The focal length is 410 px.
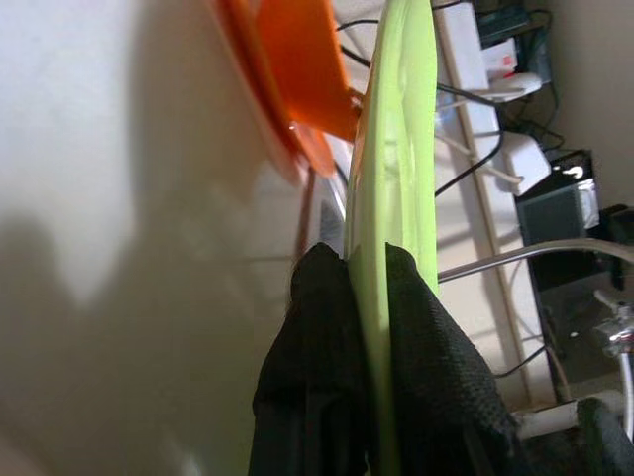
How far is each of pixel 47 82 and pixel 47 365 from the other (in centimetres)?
6.3

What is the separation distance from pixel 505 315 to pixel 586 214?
21.2 cm

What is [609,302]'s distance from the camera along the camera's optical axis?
419mm

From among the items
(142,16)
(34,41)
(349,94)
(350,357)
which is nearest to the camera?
(350,357)

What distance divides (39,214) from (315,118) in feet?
0.832

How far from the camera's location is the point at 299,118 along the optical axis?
0.319 m

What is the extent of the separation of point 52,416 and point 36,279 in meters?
0.027

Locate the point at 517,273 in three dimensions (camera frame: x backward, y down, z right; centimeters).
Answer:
(-58.6, 5.2, 29.3)

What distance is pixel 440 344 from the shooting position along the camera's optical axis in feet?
0.202

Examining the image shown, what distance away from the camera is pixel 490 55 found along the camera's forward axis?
54.2 centimetres

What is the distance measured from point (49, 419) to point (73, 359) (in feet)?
0.039

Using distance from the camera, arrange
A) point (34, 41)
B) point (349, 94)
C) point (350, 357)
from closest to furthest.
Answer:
point (350, 357) → point (34, 41) → point (349, 94)

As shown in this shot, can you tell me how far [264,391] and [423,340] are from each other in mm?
26

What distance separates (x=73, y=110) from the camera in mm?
96

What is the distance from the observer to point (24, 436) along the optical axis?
7.1cm

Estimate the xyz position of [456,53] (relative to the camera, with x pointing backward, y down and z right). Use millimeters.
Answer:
(-491, -233, 169)

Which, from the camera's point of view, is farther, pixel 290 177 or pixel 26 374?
pixel 290 177

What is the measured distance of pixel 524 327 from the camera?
2.029 feet

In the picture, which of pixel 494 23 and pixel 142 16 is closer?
pixel 142 16

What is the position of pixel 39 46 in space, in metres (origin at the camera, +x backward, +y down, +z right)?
(-0.090, -0.044, -0.065)

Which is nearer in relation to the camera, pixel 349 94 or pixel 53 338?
pixel 53 338

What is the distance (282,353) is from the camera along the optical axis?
0.063 meters

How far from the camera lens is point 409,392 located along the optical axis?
5.8 cm
